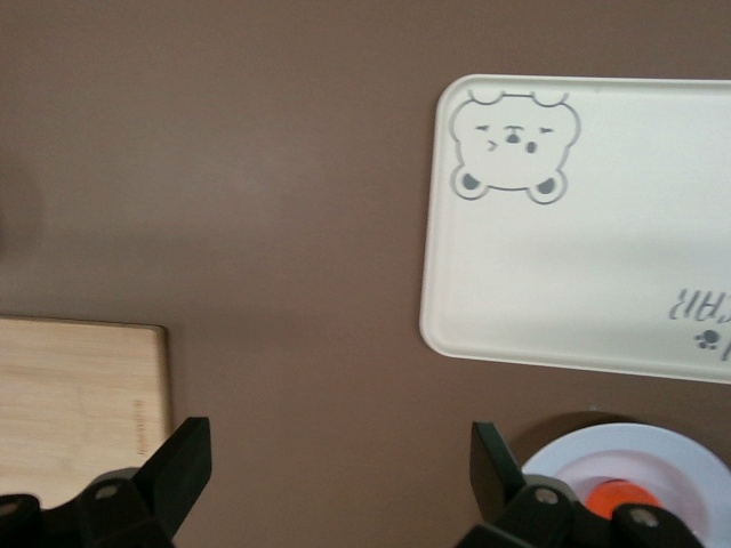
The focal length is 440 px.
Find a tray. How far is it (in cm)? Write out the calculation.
Position in the image: (579, 231)
Opposite edges: (575, 366), (582, 77)
Span in the image = sqrt((582 - 575)**2 + (366 - 77)**2) = 289 px
True span ~ 27.1 cm
Depth = focal length * true span / span in the image = 440 * 27.1 / 289 = 41.3 cm
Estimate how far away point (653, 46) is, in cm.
38.4
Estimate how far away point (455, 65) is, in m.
0.409
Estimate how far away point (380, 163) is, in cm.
43.3
